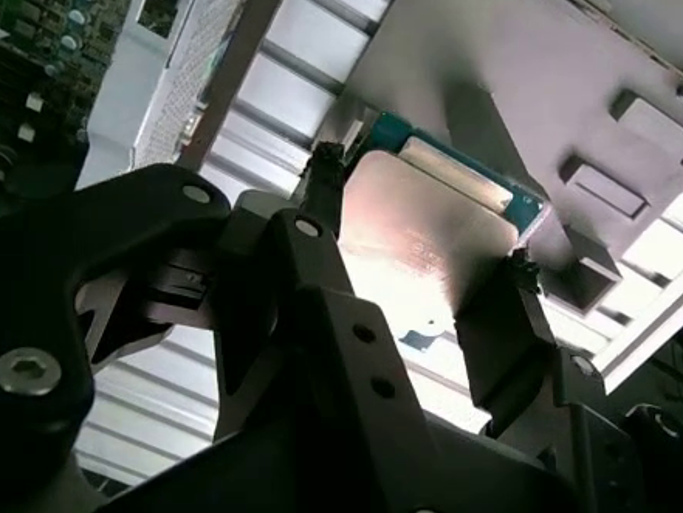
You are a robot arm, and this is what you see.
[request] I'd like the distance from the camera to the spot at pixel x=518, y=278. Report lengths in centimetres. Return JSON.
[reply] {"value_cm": 13.9}
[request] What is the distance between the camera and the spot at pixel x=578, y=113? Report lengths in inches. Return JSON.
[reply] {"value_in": 14.2}
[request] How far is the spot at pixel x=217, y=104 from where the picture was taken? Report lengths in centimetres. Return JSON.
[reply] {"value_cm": 35.8}
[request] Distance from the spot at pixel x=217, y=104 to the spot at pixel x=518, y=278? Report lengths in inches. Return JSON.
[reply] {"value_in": 10.3}
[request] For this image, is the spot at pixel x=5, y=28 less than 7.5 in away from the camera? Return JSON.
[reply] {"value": false}
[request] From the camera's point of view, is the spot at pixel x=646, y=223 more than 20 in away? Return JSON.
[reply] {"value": false}
